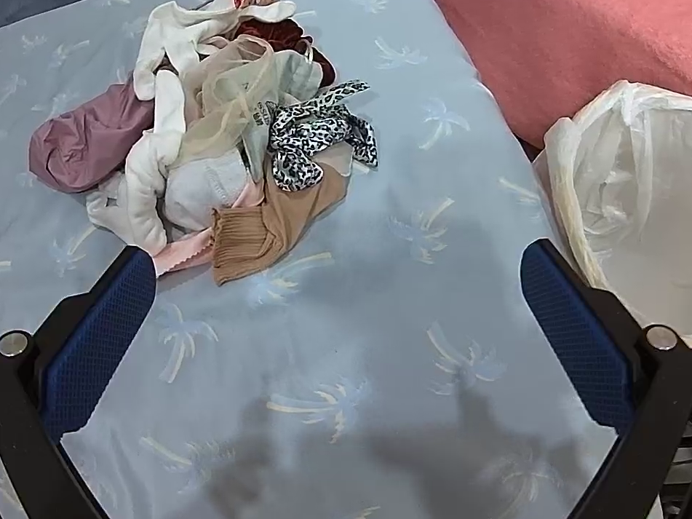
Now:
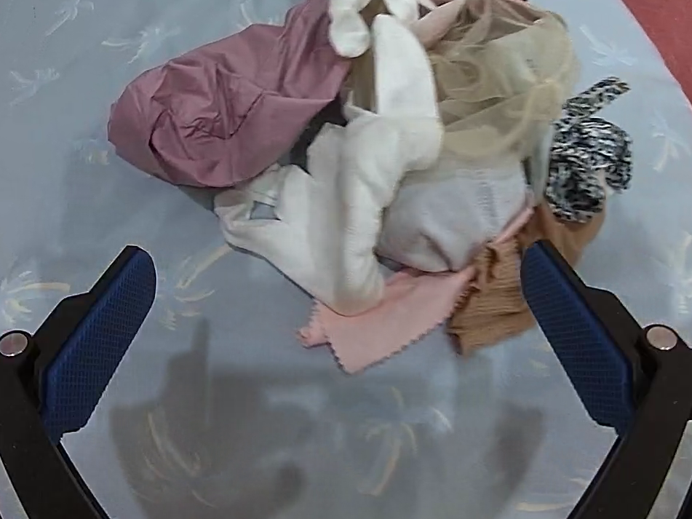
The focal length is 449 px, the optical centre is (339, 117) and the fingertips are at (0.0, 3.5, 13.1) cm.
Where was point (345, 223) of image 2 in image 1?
[127, 199]
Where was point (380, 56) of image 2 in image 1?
[157, 97]
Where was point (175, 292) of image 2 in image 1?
[66, 257]
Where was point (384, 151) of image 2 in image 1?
[142, 154]
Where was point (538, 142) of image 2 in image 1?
[249, 137]
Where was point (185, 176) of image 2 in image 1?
[65, 185]
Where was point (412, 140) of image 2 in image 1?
[155, 145]
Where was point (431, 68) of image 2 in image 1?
[186, 99]
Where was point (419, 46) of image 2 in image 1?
[180, 86]
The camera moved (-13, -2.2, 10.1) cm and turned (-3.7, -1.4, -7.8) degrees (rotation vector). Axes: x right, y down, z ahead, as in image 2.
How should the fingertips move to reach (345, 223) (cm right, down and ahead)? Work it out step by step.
Match in image 1: (127, 199)
Lens distortion: too large to triangulate
Depth ≈ 15.7 cm
Right of the camera = (x − centre x) × depth / focal length = (345 − 339) × 15.7 / 449 = 0.2 cm
Down from the camera = (y − centre y) × depth / focal length = (223 − 117) × 15.7 / 449 = 3.7 cm
From the fingertips = (right, down, depth) − fingertips = (0.2, 3.7, 15.7) − (0.0, 3.5, 13.1) = (0.2, 0.2, 2.6) cm
Between the fingers? no
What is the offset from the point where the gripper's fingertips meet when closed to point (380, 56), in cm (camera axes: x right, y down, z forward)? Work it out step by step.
Match in image 1: (157, 97)
Lens distortion: too large to triangulate
Depth ≈ 18.9 cm
Right of the camera = (x − centre x) × depth / focal length = (380 − 339) × 18.9 / 449 = 1.7 cm
Down from the camera = (y − centre y) × depth / focal length = (56 − 117) × 18.9 / 449 = -2.6 cm
From the fingertips = (right, down, depth) − fingertips = (1.7, -2.6, 18.9) − (0.0, 3.5, 13.1) = (1.7, -6.1, 5.8) cm
Between the fingers? no
